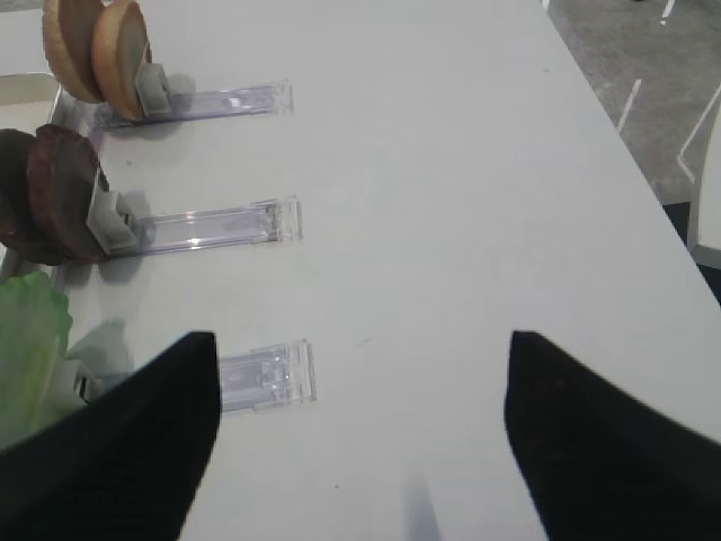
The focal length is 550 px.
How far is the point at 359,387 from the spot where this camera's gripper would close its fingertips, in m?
0.223

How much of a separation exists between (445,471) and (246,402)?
0.124m

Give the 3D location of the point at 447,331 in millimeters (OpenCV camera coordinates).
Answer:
(55, 52, 360)

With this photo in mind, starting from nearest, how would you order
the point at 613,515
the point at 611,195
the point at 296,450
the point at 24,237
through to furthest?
the point at 613,515, the point at 296,450, the point at 24,237, the point at 611,195

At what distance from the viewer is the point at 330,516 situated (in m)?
0.296

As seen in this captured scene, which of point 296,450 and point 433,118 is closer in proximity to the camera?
point 296,450

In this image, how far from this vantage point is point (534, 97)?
50.0 cm

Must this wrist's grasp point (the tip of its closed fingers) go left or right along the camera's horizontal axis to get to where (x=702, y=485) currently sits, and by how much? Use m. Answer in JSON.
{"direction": "right", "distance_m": 0.039}

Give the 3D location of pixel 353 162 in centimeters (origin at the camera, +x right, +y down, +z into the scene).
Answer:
(-0.9, -7.5, 45.7)

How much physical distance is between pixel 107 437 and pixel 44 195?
30.0cm

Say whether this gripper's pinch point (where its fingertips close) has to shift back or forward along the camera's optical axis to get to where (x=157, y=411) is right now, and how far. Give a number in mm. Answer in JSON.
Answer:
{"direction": "back", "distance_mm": 33}

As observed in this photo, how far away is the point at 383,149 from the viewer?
465 millimetres

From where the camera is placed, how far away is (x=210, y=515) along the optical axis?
0.298 meters

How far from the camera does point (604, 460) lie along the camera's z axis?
0.079m

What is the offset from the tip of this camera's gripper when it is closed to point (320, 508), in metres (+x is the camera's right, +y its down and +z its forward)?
(-0.023, 0.113, 0.176)

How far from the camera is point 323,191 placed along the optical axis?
1.441 ft

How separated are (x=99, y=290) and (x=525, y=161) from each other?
33.9 cm

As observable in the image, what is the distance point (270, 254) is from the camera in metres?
0.403

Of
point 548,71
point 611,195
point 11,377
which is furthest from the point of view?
point 548,71

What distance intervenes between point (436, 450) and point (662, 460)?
0.853 ft

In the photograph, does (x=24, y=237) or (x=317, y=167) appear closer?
(x=24, y=237)

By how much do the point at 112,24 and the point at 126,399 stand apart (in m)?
0.420

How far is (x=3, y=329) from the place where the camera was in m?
0.274

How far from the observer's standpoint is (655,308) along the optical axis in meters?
0.368

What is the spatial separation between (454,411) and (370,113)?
0.280 meters

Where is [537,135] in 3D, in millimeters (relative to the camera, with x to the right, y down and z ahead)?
(148, -100, 469)
